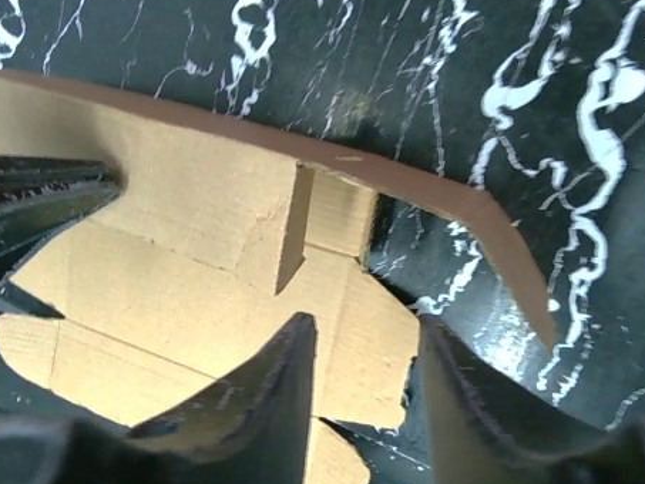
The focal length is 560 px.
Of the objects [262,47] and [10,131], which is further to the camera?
[262,47]

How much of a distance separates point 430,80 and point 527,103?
0.04 metres

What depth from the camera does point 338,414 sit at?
0.28m

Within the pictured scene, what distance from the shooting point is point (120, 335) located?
13.12 inches

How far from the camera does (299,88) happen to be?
27.2 centimetres

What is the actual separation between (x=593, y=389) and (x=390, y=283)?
104 millimetres

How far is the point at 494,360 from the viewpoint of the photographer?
253 millimetres

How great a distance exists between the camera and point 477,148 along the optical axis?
24.2cm

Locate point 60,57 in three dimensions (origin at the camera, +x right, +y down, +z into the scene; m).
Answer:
(-0.145, -0.102, 0.326)

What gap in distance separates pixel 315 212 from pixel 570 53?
0.13 metres

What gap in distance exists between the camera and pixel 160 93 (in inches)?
11.94

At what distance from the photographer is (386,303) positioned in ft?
0.88

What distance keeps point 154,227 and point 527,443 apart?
0.579 feet

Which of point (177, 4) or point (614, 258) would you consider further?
point (177, 4)

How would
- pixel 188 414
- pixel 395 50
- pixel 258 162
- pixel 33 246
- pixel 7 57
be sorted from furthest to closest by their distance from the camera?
1. pixel 7 57
2. pixel 395 50
3. pixel 33 246
4. pixel 258 162
5. pixel 188 414

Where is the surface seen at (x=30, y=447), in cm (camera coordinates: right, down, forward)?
(-1.8, 1.3, 3.5)

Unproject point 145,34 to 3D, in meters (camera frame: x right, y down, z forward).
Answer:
(-0.091, -0.108, 0.302)

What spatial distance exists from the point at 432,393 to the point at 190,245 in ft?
0.38

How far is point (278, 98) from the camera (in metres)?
0.28

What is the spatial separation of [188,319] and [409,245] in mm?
132

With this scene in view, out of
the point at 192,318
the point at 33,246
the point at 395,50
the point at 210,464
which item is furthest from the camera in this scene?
the point at 192,318

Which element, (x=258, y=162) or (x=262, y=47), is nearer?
(x=258, y=162)

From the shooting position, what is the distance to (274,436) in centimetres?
9.0
